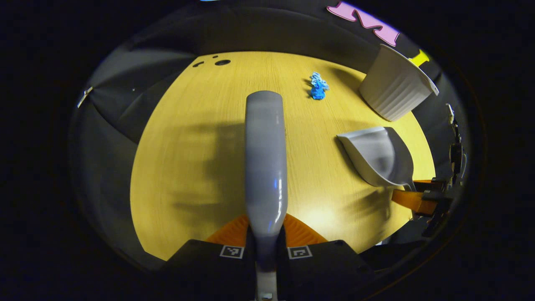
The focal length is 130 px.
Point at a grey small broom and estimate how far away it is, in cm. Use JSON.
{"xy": [266, 154], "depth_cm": 10.3}
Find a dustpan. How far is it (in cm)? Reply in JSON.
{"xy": [378, 156], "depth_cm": 22.4}
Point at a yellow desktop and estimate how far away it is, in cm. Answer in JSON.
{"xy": [188, 138], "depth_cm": 20.8}
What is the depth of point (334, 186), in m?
0.195
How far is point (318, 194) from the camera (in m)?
0.189
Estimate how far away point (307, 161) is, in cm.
21.0
